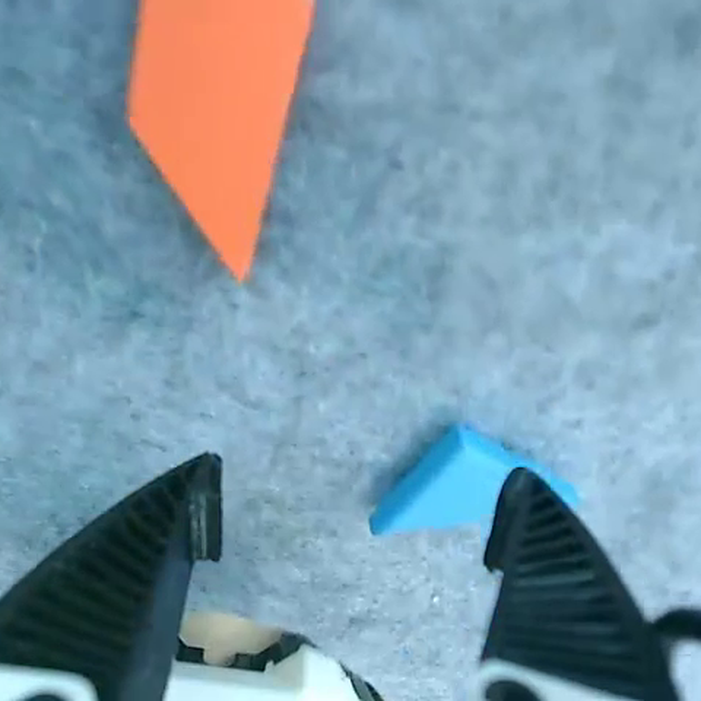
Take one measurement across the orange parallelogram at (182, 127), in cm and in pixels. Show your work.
Real size ≈ 2.5 cm
Edge pixels: (129, 121), (280, 140)
Size in pixels = √((280 - 129)² + (140 - 121)²) = 152 px
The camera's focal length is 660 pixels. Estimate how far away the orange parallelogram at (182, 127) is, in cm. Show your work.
Distance from the camera = focal length × real size / size in pixels = 660 × 2.5 / 152 = 10.9 cm
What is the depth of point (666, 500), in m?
0.155
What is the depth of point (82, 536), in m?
0.098
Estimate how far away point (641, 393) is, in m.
0.140
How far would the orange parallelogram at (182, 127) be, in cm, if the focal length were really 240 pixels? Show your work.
Distance from the camera = focal length × real size / size in pixels = 240 × 2.5 / 152 = 3.9 cm
